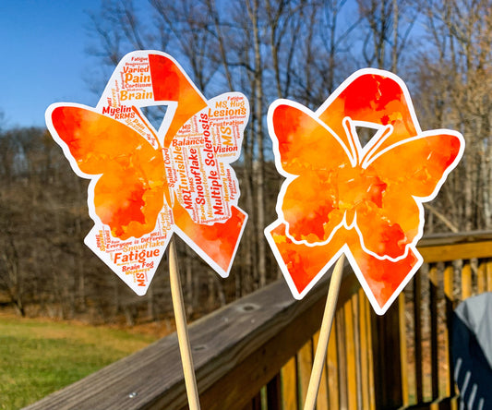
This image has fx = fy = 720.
For this image, determine the depth of the word-art butterfly sticker at (355, 185).
About 29.8 cm
How far is the spot at (228, 109) from where the picture was taken?
About 30.5 cm
The spot at (204, 204) is how far from the camera?
About 30.2 cm
What's the distance from my viewpoint to the spot at (299, 171)?
About 29.6 cm
Is the spot at (158, 80) in excess of 63 cm from the lens? Yes or no?
No
How far is the word-art butterfly sticker at (355, 185) located from the spot at (228, 109)?
About 6.3 cm
